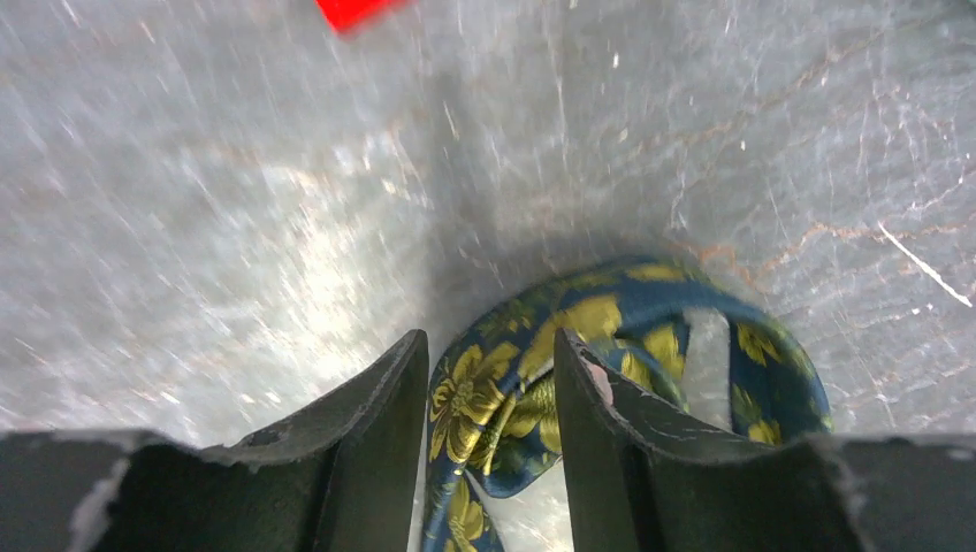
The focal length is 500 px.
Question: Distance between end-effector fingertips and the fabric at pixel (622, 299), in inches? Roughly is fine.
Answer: 2 inches

